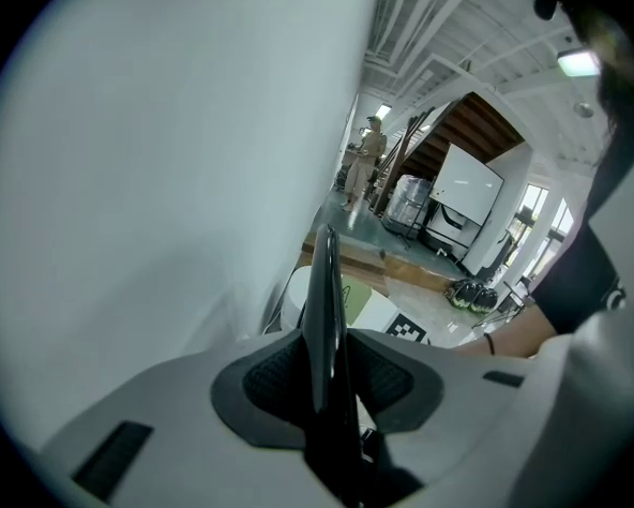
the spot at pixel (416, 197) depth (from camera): 96.7 inches.
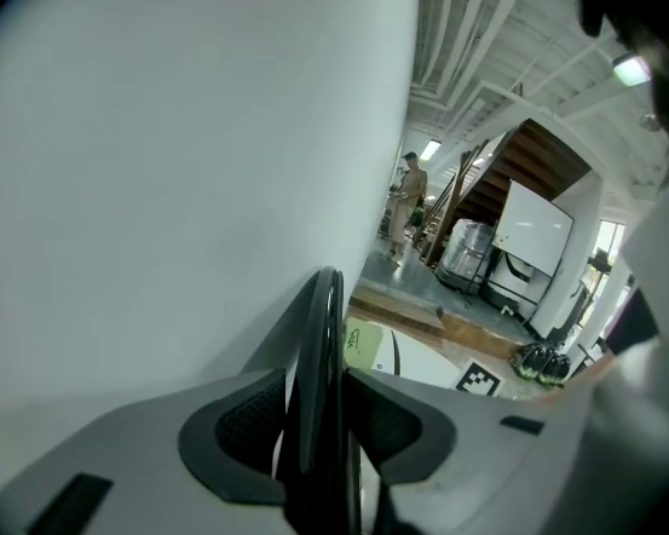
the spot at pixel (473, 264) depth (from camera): 97.0 inches.
